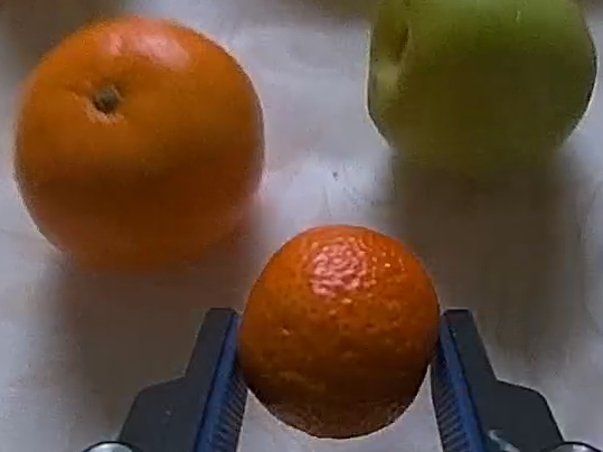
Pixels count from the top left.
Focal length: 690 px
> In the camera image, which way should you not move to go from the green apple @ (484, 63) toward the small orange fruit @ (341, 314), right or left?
Right.
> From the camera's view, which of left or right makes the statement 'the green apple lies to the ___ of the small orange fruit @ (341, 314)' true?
Right.
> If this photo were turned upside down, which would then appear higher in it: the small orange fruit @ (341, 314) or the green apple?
The small orange fruit.
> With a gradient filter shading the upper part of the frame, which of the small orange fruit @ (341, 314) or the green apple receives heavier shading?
The green apple.
